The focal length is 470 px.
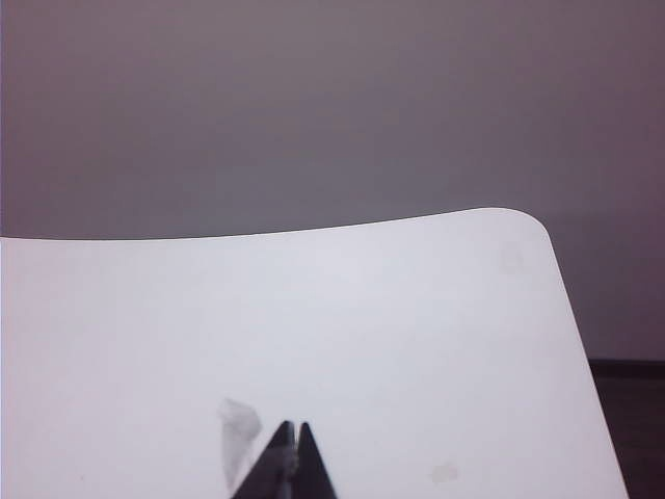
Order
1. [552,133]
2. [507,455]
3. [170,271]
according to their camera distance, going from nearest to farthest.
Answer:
[507,455], [170,271], [552,133]

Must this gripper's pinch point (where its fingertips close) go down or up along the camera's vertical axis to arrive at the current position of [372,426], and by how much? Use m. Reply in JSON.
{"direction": "down", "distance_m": 0.080}

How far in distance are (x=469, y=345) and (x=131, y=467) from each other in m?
0.25

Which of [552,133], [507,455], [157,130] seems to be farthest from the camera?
[157,130]

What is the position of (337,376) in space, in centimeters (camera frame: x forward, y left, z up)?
(34.9, 0.1, -9.5)

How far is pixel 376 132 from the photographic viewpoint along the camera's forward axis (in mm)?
776

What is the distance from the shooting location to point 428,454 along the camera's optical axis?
29.1 centimetres

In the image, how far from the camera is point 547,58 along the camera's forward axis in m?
0.67

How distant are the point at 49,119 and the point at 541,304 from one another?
886 millimetres

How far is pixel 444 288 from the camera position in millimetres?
402

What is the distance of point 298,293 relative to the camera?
42.5 cm

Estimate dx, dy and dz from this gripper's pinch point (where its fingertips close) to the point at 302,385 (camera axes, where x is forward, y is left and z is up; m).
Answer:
(0.252, 0.017, -0.064)

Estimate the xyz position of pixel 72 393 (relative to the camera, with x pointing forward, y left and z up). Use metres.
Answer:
(0.376, 0.211, -0.115)

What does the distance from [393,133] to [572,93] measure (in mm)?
265

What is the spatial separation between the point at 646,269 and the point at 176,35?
909mm

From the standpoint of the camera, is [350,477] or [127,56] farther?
[127,56]

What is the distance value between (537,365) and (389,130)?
0.52 m

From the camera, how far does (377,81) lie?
0.72 meters

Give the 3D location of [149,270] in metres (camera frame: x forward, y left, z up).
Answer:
(0.489, 0.195, -0.024)

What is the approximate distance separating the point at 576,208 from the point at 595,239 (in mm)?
84

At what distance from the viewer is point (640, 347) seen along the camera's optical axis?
1.03 meters

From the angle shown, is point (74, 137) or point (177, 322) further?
point (74, 137)

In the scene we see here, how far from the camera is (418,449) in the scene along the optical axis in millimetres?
295

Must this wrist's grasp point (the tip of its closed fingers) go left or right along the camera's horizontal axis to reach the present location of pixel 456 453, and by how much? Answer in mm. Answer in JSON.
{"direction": "right", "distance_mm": 81}

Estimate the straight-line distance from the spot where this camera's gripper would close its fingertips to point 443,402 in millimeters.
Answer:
245

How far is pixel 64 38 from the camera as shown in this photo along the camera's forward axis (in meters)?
0.76
